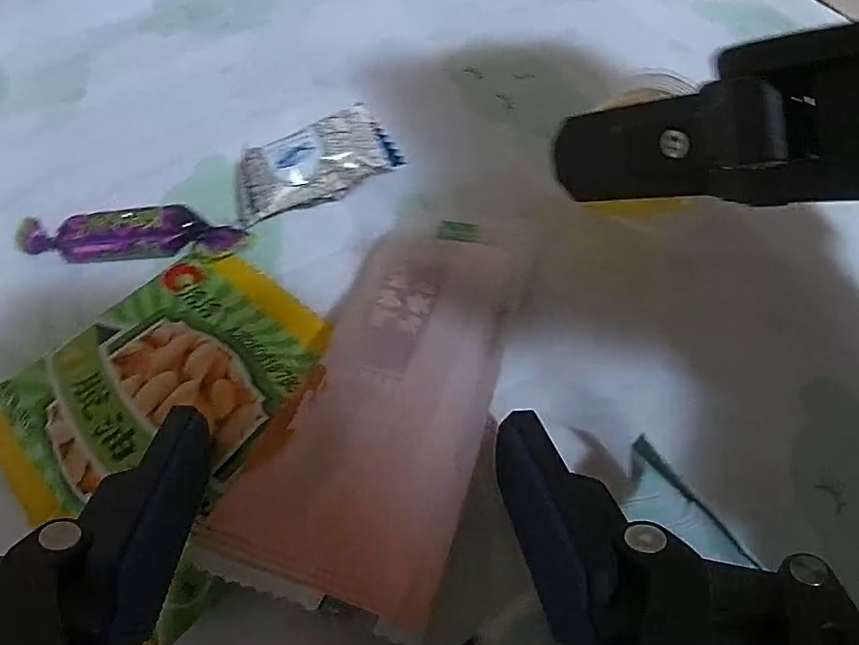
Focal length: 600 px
> Planning a pinch grasp on the silver sachet: how wide is it? Answer in m. Use a full sentence.
Side to side, the width of the silver sachet is about 0.025 m.
> The length of the silver sachet is what? Answer in m. Use a full sentence.
The span of the silver sachet along its longest direction is 0.053 m.
> quick check: the pink packet at (398, 432) or the silver sachet closer to cam? Use a full sentence.
In this photo, of the pink packet at (398, 432) and the silver sachet, the one closer to the camera is the pink packet.
> Which is closer to where the photo was taken from, the green peanut packet at (156, 383) or the purple wrapped candy? Use a full sentence.
The nearer to the camera, of the green peanut packet at (156, 383) and the purple wrapped candy, is the green peanut packet.
